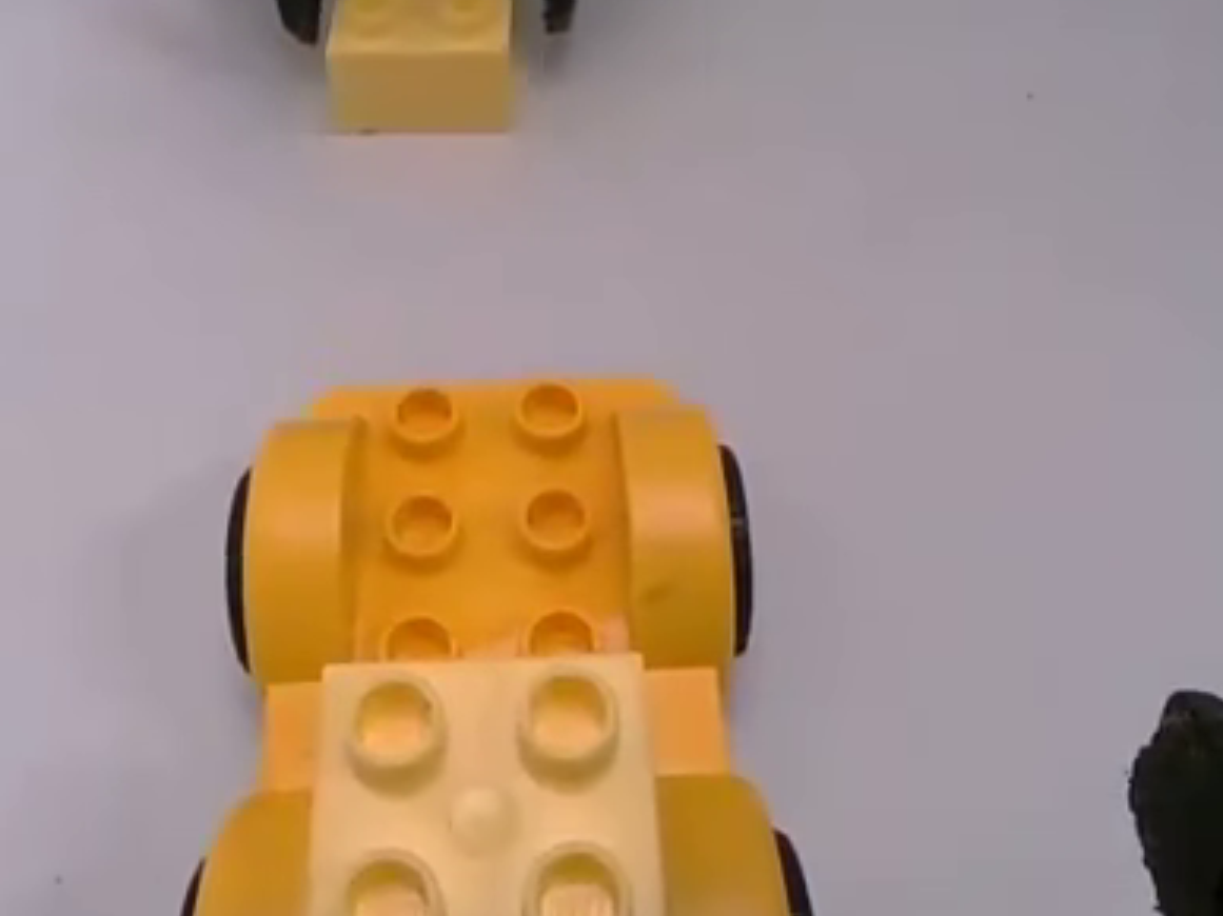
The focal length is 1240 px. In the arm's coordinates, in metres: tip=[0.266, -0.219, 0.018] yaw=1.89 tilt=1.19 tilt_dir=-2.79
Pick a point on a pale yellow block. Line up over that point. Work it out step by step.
Pale yellow block: pixel (478, 873)
Spot straight below the gripper: (555, 850)
Error right in the picture ~ -0.007 m
Error up in the picture ~ -0.002 m
Picture right, in the arm's axes = (cos(yaw), sin(yaw)) = (cos(1.89), sin(1.89)) = (-0.314, 0.949)
Picture up, in the arm's axes = (-sin(yaw), cos(yaw)) = (-0.949, -0.314)
Move = error right * picture right + error up * picture up = -0.007 * (-0.314, 0.949) + (-0.002) * (-0.949, -0.314) = (0.004, -0.006) m
New position = tip + move = (0.266, -0.219) + (0.004, -0.006) = (0.270, -0.225) m
Length of the move = sqrt(0.004**2 + (-0.006)**2) = 0.007 m
Lined up before moving (within 0.02 m)? 0.007 < 0.02, so yes
